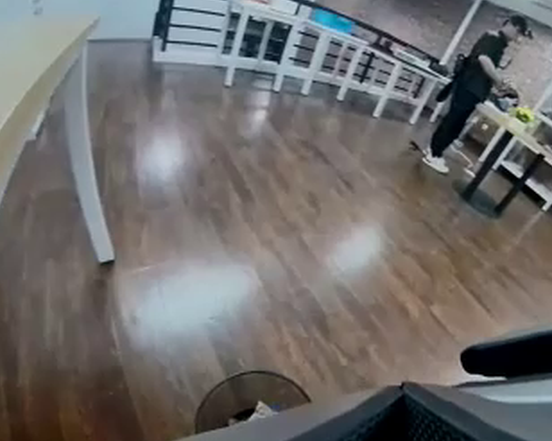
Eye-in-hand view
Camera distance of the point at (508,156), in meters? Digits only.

2.92

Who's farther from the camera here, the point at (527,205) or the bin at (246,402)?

point at (527,205)

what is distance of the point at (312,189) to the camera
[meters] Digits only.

1.57

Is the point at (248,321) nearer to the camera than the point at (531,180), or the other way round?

point at (248,321)

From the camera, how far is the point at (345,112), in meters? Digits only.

2.78

